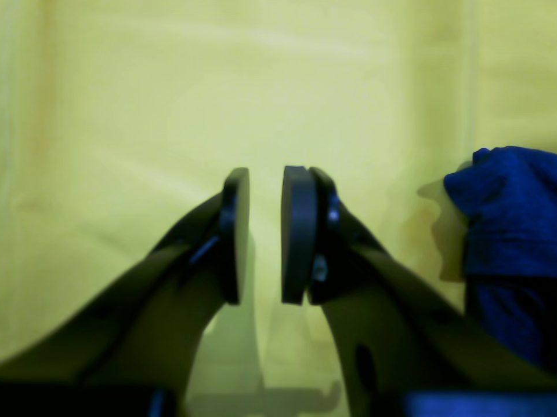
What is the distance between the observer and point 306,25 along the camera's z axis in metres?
0.193

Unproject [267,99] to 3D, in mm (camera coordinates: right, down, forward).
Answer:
(-6, -63, 184)

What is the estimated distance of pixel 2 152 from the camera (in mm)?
161

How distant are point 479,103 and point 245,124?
0.500 ft

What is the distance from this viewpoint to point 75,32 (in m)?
0.172

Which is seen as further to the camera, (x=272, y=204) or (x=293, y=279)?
(x=272, y=204)

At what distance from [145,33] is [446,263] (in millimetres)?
220

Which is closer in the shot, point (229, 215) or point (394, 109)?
point (229, 215)

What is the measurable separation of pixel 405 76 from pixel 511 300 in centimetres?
14.8

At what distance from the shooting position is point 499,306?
18.0cm

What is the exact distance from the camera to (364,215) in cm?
18.3

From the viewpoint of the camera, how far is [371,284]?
2.80 inches

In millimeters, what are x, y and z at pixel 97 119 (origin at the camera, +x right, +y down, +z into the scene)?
(-97, -48, 169)

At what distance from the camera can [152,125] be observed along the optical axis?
6.80 inches

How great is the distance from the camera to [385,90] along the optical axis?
19.5 cm

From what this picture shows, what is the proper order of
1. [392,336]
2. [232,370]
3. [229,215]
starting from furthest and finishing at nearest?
1. [232,370]
2. [229,215]
3. [392,336]

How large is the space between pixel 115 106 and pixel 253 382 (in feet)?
0.546

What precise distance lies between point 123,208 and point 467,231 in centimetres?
19.9

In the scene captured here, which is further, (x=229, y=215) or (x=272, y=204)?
(x=272, y=204)

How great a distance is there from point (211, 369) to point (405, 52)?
0.723ft

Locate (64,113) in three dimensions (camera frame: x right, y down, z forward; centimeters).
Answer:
(-11.4, -5.0, 16.7)

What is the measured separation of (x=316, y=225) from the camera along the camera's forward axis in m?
0.092

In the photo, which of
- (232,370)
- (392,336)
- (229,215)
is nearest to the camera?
(392,336)
